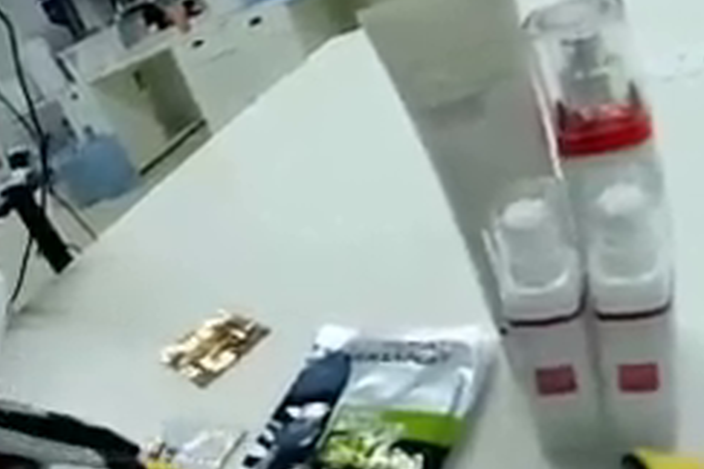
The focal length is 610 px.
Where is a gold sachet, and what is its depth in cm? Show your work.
Position in the image: (212, 343)
Edges: (178, 373), (253, 318)
Size in the image = sqrt((253 - 178)^2 + (373 - 318)^2) = 93 px
True size: about 6.7 cm
Distance = focal length * true size / size in the image = 610 * 6.7 / 93 = 43.9 cm
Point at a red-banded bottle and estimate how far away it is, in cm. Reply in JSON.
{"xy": [589, 88], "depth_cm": 19.1}
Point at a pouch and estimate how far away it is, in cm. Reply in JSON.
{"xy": [360, 450], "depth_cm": 27.4}
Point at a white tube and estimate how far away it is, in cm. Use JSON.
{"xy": [456, 131], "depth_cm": 22.5}
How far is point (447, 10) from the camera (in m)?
0.204
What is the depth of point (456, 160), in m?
0.231
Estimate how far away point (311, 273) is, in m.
0.456
